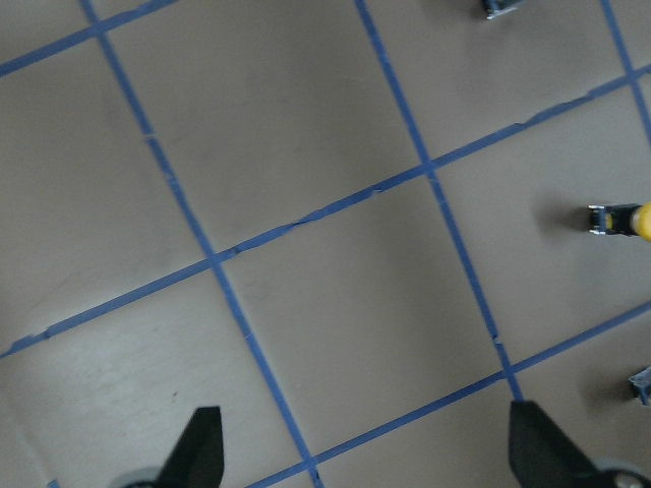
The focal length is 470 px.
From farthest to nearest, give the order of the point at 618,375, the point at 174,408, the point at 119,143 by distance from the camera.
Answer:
the point at 618,375, the point at 174,408, the point at 119,143

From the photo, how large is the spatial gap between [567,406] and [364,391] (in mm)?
231

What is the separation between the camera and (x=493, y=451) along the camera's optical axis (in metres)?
0.526

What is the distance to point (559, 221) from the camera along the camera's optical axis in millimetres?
503

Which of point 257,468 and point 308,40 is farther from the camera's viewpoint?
point 257,468

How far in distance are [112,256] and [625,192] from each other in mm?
535

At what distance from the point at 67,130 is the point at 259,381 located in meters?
0.307

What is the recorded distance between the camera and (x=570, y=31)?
481 mm

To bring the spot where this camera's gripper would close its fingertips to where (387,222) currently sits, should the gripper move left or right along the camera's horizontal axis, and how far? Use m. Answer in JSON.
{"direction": "right", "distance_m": 0.049}

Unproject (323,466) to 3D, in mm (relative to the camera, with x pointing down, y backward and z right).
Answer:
(238, -507, -4)

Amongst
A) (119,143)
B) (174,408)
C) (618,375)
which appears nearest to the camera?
(119,143)

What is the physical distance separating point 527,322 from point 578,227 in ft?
0.380

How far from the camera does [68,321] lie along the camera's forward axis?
1.514 ft

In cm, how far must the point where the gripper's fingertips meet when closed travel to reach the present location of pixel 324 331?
33.2

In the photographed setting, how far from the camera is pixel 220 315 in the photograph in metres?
0.477

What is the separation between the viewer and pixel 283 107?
460mm

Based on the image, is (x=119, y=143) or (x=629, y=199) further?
(x=629, y=199)

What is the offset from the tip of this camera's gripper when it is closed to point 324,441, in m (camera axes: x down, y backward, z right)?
(0.153, -0.343, -0.015)

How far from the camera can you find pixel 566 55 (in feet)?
1.585

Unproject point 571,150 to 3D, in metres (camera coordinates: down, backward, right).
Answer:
(-0.098, -0.496, 0.255)

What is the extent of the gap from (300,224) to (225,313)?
0.387 feet

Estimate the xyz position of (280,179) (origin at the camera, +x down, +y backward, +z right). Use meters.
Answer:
(-0.064, -0.468, -0.047)

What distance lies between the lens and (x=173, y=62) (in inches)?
17.49

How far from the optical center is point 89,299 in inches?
18.15

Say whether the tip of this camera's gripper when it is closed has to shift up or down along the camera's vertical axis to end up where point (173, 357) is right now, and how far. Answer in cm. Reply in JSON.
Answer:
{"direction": "down", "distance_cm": 5.7}

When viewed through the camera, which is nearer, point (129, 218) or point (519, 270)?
point (129, 218)

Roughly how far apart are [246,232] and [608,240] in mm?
387
